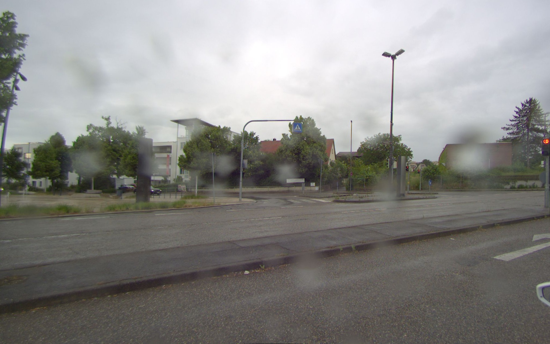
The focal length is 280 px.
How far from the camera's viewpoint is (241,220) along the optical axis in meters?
9.06

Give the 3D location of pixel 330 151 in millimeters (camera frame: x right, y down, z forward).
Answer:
(12086, -4977, 64430)

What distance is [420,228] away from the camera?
23.4 feet

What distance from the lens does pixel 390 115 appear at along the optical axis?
67.4 ft

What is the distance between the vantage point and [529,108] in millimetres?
63169

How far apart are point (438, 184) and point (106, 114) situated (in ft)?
201

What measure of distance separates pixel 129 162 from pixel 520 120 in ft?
262

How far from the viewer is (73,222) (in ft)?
28.2

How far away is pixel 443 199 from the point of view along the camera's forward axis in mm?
18183

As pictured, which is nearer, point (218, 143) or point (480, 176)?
point (480, 176)

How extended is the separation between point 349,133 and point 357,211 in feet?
108

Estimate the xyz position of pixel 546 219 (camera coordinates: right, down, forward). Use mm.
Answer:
(9239, 1500, 9688)

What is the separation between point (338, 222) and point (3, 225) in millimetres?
9607

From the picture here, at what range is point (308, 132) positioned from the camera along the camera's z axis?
141 feet

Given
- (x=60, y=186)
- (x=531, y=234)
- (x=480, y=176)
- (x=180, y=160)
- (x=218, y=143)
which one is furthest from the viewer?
(x=60, y=186)

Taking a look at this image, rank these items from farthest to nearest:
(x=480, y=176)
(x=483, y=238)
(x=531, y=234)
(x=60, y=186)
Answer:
1. (x=60, y=186)
2. (x=480, y=176)
3. (x=531, y=234)
4. (x=483, y=238)

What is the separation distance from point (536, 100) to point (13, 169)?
339 ft

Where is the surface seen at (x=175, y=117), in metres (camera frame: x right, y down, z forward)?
(-24.68, -13.04, 68.36)

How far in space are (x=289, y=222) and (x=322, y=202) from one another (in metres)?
7.07

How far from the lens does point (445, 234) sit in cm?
715

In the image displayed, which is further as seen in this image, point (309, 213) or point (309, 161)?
point (309, 161)

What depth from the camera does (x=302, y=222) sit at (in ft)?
29.0

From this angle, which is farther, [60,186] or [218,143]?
[60,186]
